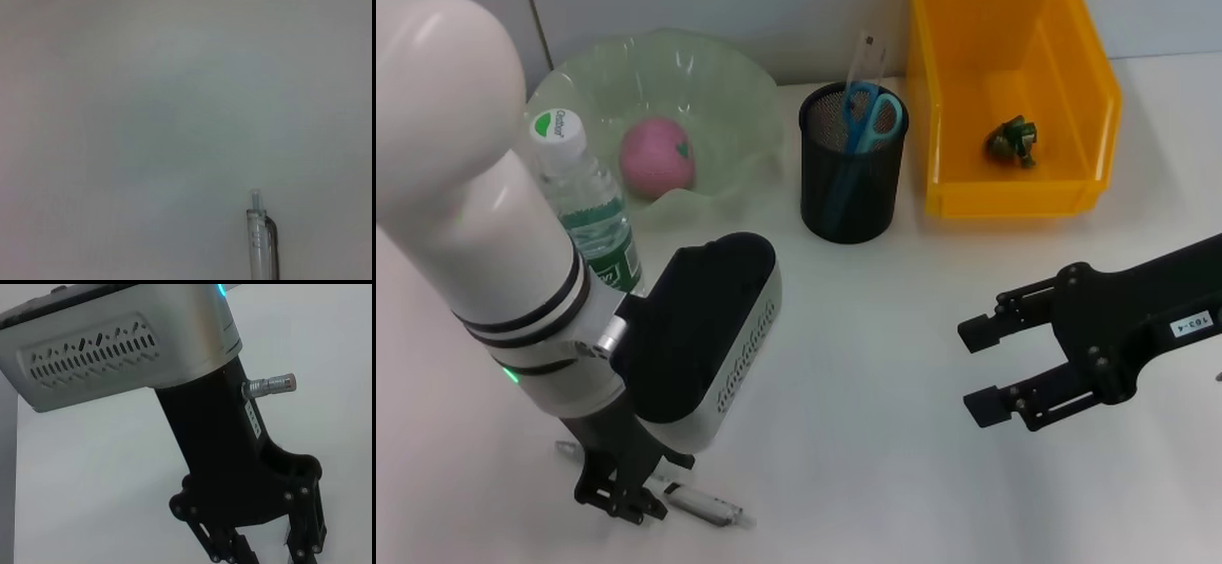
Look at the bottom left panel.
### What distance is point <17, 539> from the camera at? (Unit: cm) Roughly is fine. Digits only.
56

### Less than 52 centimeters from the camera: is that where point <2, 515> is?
No

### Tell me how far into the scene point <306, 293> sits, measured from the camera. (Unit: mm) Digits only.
737

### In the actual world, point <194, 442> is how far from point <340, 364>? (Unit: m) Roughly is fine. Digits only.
0.30

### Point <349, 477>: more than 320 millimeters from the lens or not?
Yes

